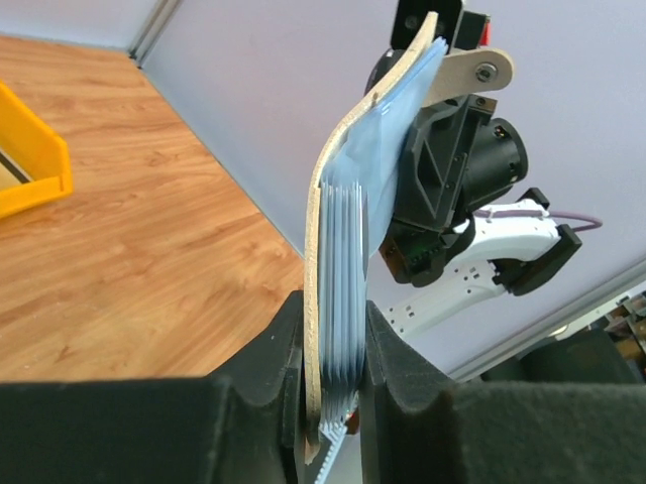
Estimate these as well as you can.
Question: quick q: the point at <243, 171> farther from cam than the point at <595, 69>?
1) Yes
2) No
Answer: 1)

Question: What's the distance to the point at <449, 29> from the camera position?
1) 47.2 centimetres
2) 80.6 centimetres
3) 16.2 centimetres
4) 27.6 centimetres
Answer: 4)

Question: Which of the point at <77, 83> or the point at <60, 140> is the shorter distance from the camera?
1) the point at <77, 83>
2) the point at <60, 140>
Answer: 2)

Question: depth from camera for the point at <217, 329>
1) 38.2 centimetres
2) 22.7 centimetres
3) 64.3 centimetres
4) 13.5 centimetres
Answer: 3)

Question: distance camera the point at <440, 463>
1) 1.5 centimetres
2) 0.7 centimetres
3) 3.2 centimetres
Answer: 3)

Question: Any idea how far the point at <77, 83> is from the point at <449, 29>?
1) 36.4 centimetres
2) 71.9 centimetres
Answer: 2)

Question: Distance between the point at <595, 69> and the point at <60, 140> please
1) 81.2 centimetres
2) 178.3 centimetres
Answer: 1)

